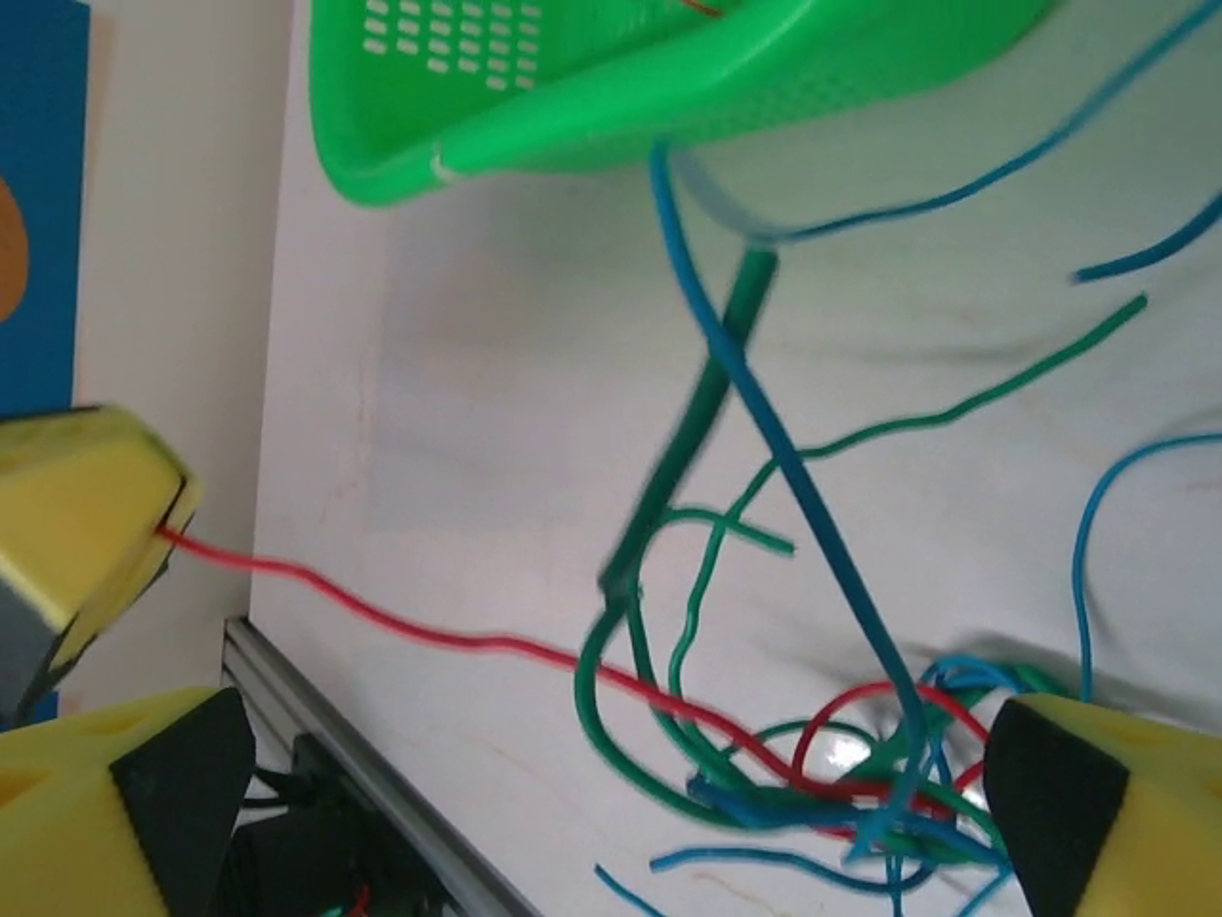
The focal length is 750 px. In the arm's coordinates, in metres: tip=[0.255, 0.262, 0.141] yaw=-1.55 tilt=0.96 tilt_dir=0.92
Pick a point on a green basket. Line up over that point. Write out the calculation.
Green basket: at (434, 94)
Going straight down, the gripper lands at: (1019, 623)
Gap right in the image ~ -0.178 m
Gap up in the image ~ 0.185 m
Image right, in the arm's axes = (cos(yaw), sin(yaw)) = (cos(-1.55), sin(-1.55)) = (0.021, -1.000)
Image up, in the arm's axes = (-sin(yaw), cos(yaw)) = (1.000, 0.021)
Move = gap right * image right + gap up * image up = -0.178 * (0.021, -1.000) + 0.185 * (1.000, 0.021) = (0.181, 0.182) m
Goal = tip + move = (0.255, 0.262) + (0.181, 0.182) = (0.436, 0.444) m
Distance to move = sqrt(0.181**2 + 0.182**2) = 0.257 m
Lined up before the move (within 0.02 m)? 0.257 >= 0.02, so no
